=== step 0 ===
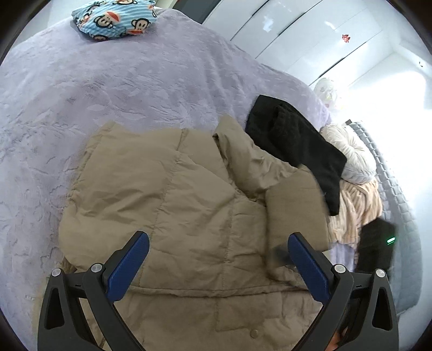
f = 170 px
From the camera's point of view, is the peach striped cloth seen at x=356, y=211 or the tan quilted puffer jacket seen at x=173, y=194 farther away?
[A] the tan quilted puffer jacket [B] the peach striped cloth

[B] the peach striped cloth

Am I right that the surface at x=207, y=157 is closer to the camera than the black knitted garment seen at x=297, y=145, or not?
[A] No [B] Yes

[B] Yes

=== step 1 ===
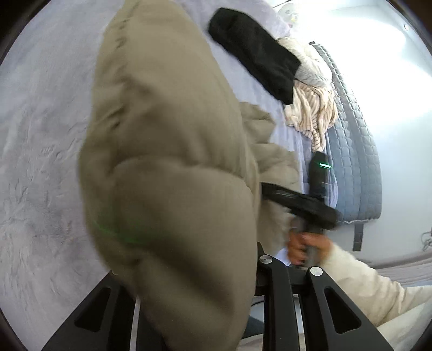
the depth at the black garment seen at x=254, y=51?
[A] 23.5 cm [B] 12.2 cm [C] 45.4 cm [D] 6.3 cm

[C] 45.4 cm

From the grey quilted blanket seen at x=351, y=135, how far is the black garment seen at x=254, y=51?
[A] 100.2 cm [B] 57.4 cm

[A] 100.2 cm

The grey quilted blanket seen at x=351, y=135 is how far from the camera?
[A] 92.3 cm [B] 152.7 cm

[A] 92.3 cm

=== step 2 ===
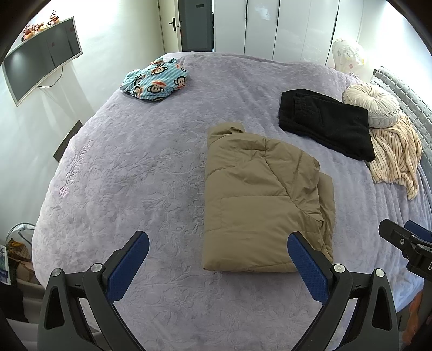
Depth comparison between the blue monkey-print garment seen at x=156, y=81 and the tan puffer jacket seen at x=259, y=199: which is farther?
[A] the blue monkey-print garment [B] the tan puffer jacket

[A] the blue monkey-print garment

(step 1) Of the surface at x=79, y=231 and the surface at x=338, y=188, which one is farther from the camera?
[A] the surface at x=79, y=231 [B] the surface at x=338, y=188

[B] the surface at x=338, y=188

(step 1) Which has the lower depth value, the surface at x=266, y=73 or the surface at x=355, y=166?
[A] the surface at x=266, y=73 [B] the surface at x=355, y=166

[A] the surface at x=266, y=73

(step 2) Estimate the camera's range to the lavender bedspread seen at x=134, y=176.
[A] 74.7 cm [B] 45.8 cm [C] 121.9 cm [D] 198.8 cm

[B] 45.8 cm

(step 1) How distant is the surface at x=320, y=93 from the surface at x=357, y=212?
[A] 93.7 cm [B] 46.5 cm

[A] 93.7 cm

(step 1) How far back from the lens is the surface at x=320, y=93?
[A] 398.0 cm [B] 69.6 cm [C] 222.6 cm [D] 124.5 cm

[B] 69.6 cm

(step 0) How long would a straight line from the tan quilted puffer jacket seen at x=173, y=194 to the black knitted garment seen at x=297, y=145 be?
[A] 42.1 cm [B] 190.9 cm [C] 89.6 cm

[A] 42.1 cm

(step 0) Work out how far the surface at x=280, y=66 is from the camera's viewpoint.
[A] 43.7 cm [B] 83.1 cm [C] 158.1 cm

[C] 158.1 cm

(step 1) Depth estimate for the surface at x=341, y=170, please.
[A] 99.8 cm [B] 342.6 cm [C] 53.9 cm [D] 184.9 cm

[A] 99.8 cm

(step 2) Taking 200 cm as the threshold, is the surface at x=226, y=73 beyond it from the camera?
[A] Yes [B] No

[B] No

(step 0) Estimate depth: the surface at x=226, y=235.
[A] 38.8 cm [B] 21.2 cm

[B] 21.2 cm

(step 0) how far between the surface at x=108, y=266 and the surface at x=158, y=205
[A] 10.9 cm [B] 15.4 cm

[A] 10.9 cm

